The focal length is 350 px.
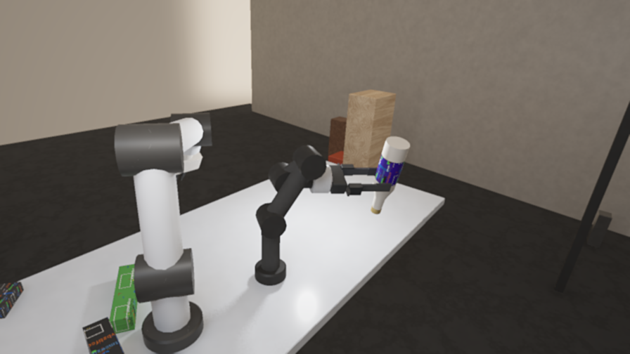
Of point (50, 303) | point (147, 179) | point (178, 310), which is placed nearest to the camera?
point (147, 179)

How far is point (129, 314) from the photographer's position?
0.740m

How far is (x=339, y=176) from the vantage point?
887 millimetres

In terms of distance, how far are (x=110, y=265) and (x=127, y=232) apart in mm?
1816

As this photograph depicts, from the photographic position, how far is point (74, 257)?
7.402 ft

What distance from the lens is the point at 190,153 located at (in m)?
0.994

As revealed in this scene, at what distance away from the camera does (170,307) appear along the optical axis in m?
0.683

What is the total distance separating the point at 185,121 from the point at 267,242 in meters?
0.356

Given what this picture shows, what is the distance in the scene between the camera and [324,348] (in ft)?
5.642

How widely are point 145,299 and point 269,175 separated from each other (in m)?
0.385

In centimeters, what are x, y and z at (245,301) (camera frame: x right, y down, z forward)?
(-16.7, 30.1, 84.2)

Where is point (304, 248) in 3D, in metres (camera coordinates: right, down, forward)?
(-0.033, 0.216, 1.058)

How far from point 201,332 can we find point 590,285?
2.569 m

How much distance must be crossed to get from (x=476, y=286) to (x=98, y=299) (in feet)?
6.889

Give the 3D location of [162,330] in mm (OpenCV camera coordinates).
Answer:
(-308, 310, 705)

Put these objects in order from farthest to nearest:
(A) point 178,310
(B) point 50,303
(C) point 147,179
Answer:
(B) point 50,303, (A) point 178,310, (C) point 147,179

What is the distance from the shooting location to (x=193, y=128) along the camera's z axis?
0.842 meters

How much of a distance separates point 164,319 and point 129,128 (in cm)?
37.8

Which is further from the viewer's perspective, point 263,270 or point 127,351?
point 263,270

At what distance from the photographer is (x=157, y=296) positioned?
65.5 centimetres

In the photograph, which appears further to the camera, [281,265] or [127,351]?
[281,265]

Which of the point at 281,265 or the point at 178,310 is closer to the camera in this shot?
the point at 178,310

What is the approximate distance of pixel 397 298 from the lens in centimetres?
206.4
